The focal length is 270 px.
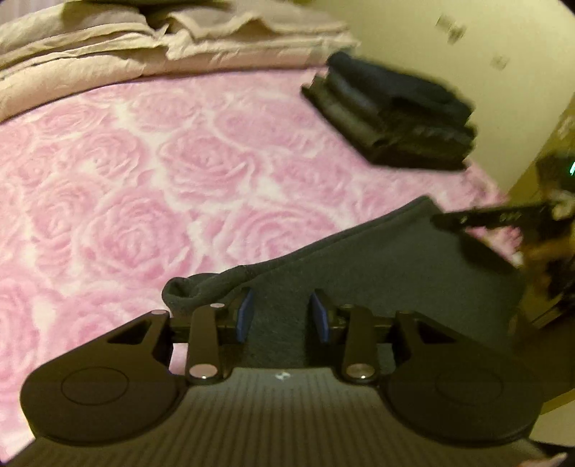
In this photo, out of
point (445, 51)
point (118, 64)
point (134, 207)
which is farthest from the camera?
point (445, 51)

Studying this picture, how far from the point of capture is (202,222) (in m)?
0.240

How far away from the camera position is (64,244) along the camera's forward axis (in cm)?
18.2

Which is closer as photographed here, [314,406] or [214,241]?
[314,406]

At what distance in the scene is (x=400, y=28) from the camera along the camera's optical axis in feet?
3.777

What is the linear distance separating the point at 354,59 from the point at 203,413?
0.541m

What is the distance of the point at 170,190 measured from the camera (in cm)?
25.4

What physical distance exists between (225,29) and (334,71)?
24.4cm

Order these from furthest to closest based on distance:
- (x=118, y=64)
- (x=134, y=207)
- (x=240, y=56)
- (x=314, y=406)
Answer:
1. (x=240, y=56)
2. (x=118, y=64)
3. (x=134, y=207)
4. (x=314, y=406)

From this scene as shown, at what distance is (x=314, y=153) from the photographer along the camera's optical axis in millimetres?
372

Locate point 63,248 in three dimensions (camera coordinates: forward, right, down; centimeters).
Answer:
(17.9, -19.6, 1.0)

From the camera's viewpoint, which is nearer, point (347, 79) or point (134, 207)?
point (134, 207)

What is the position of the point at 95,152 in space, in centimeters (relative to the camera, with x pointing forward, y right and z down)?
(26.3, -23.5, -10.5)

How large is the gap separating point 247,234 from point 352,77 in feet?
1.143

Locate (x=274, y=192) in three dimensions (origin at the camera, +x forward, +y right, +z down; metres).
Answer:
(0.293, -0.012, -0.049)

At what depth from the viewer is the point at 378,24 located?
1221mm

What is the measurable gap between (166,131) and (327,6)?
5.930 feet

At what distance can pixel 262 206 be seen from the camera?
0.274 m

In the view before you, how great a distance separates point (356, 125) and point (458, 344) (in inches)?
15.80

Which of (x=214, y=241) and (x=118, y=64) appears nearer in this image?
(x=214, y=241)

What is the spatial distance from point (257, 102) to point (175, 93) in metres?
0.151

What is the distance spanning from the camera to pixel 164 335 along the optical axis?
81 millimetres

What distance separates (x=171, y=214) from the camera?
23.6 centimetres
